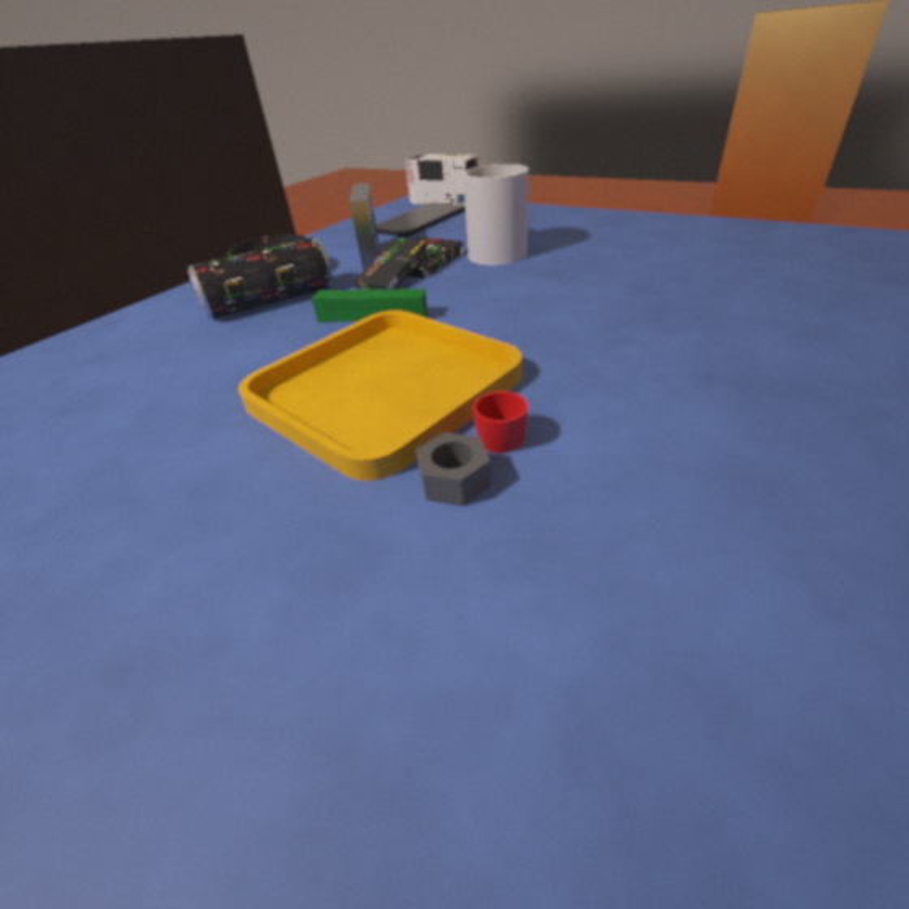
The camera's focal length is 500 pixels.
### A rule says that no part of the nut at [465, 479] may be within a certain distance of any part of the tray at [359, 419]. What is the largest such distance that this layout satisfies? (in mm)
13

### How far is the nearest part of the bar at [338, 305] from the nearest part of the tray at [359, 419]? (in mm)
12

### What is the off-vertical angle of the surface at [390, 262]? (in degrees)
75

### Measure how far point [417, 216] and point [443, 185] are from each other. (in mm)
98

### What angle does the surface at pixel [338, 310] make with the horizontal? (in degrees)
90

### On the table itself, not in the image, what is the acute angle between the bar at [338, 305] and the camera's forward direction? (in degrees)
77

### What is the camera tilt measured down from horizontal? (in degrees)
39

